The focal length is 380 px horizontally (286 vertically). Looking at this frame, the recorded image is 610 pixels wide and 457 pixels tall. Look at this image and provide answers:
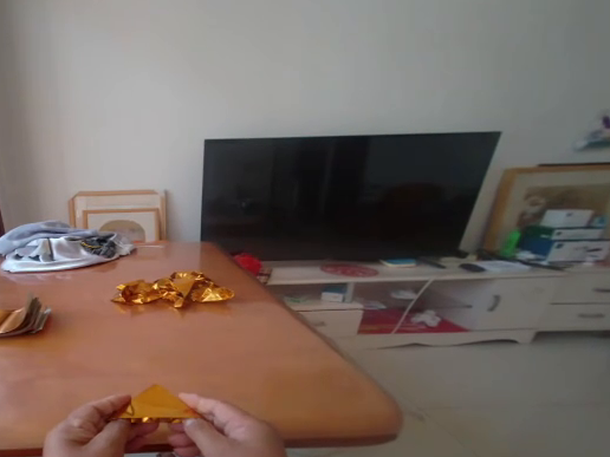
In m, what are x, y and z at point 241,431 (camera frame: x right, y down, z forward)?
(-0.043, 0.227, 0.300)

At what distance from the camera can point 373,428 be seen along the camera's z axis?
0.46 metres

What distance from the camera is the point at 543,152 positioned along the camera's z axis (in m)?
2.51

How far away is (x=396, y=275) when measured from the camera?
2055 mm

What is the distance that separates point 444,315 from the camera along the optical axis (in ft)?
7.67

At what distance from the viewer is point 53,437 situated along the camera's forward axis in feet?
0.77

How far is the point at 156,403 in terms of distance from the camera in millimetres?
330

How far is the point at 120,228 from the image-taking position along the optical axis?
1.82m

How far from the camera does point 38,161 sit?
166.1 cm

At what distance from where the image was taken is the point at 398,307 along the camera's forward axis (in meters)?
2.27
